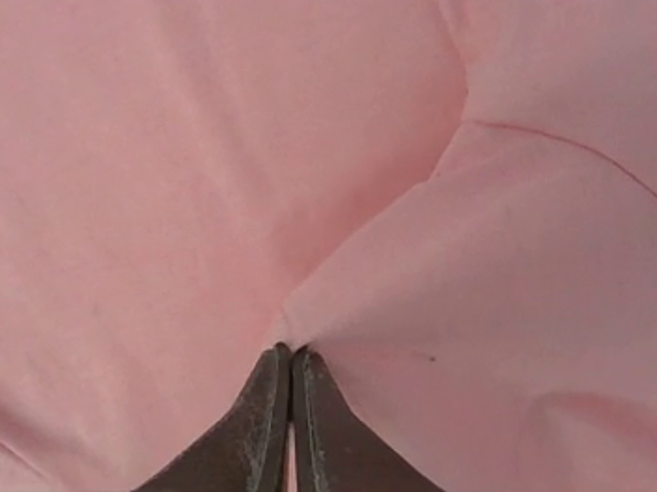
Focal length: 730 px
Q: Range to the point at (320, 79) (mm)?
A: Looks like 178 millimetres.
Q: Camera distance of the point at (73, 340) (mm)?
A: It's 195 millimetres away.
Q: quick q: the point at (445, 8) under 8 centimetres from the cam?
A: No
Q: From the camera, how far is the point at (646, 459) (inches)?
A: 7.9 inches or so.
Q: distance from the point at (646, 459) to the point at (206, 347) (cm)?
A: They're about 12.5 centimetres apart.
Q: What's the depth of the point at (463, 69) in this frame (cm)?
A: Approximately 17.8 centimetres.
